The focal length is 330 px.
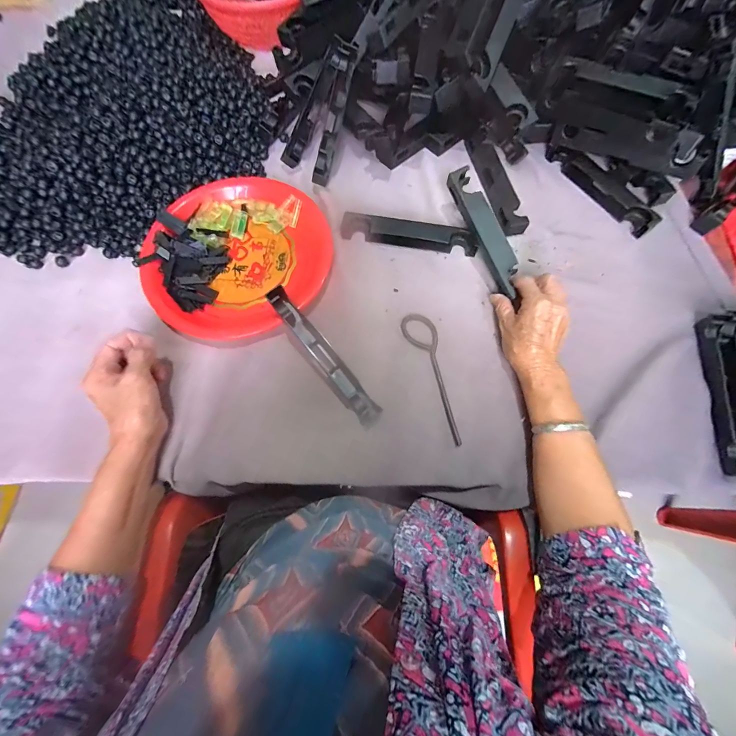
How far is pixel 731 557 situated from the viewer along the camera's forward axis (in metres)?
0.852

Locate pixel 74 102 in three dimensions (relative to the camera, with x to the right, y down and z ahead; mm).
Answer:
(-518, -469, 579)

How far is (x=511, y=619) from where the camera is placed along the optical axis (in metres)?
0.356

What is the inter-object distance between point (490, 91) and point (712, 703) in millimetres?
1495

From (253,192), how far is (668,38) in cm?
60.0

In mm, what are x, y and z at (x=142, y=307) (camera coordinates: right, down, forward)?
(-330, -88, 481)

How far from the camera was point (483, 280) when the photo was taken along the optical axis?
1.532 feet

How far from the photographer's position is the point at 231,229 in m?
0.492

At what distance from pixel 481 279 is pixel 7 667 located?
609mm

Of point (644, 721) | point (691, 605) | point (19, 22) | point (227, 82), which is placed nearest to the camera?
point (644, 721)

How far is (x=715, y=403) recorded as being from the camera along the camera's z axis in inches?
15.60

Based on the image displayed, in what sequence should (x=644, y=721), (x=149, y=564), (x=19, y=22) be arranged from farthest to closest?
1. (x=19, y=22)
2. (x=149, y=564)
3. (x=644, y=721)

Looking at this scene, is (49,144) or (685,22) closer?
(685,22)

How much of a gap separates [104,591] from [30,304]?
1.356ft

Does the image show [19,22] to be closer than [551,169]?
No

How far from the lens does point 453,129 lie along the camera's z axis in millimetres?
536

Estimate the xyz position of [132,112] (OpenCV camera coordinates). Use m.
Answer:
(-0.348, -0.377, 0.485)

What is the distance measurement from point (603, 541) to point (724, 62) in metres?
0.594

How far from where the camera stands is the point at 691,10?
0.414 meters

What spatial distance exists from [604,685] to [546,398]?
23.6 cm

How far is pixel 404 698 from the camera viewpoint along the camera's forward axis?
18.8 cm

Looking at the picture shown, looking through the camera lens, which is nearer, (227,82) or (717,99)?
(717,99)

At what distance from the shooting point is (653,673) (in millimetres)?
211
